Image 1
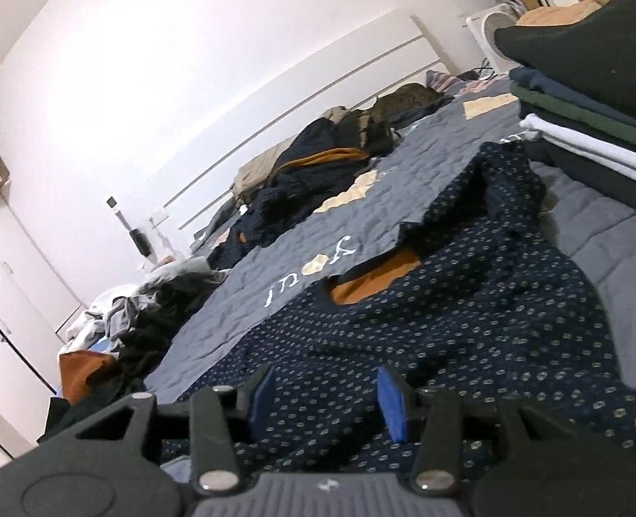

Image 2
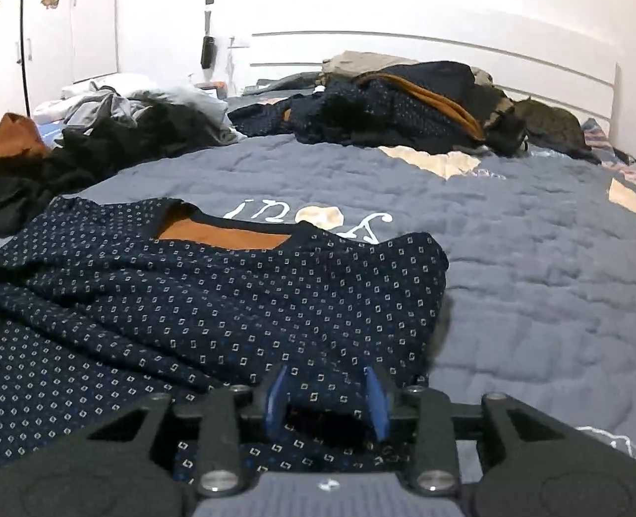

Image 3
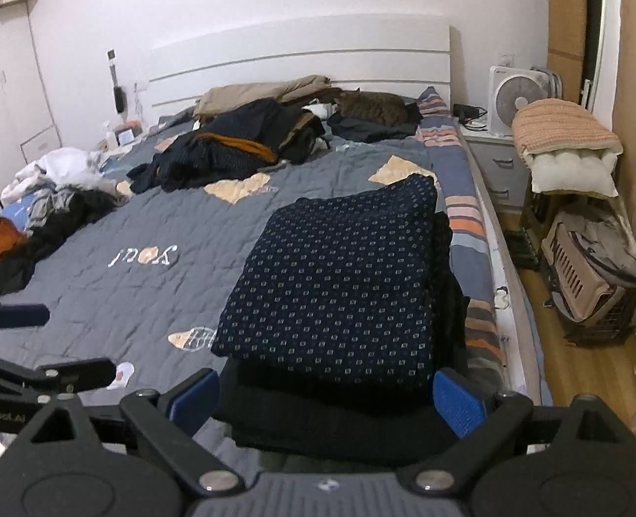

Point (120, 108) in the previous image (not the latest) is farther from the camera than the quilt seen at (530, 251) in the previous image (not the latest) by 9.2 inches.
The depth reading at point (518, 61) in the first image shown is 16.1 inches.
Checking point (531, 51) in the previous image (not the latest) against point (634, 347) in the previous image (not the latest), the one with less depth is point (634, 347) in the previous image (not the latest).
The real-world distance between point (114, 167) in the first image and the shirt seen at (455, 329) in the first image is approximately 89.6 inches.
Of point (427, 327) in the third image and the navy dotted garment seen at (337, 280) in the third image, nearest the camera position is point (427, 327) in the third image.
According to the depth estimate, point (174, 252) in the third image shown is 34.0 inches from the camera.
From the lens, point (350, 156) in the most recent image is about 47.0 inches away.
